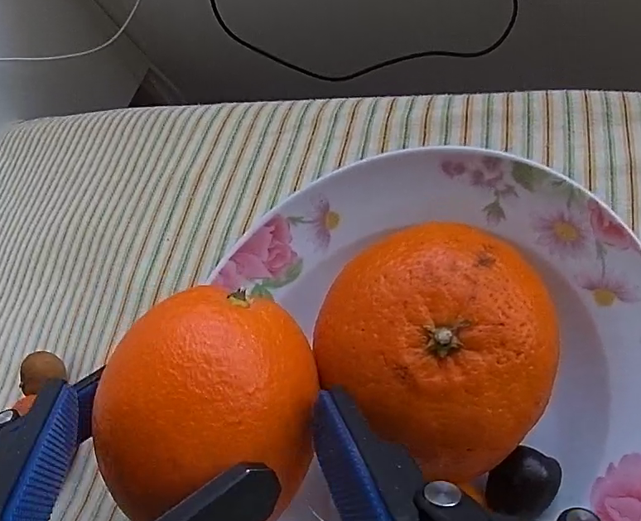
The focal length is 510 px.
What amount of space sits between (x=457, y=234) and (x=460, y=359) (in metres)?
0.04

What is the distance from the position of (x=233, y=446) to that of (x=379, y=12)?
0.41 m

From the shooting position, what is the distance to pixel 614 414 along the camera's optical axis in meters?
0.13

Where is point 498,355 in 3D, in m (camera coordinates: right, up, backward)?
(0.045, -0.023, -0.119)

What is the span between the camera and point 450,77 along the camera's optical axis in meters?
0.47

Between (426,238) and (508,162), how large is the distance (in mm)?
55

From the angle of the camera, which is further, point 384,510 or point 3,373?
point 3,373

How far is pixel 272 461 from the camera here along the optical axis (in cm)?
11.7

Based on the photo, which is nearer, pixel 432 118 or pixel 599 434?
pixel 599 434

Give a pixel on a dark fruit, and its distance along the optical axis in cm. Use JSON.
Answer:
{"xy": [525, 478], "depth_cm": 13.0}

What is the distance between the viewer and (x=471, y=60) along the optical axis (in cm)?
43.8

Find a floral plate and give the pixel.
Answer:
[633, 337]

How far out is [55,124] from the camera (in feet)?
1.17

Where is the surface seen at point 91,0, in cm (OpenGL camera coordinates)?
(-24.1, 29.8, -47.7)

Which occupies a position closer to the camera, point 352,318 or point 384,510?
point 384,510

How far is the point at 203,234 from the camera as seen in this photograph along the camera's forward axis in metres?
0.25

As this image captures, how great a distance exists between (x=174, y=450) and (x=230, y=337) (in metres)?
0.03

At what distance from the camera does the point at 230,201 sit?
0.823 ft

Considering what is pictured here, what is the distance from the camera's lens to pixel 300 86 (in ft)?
1.76
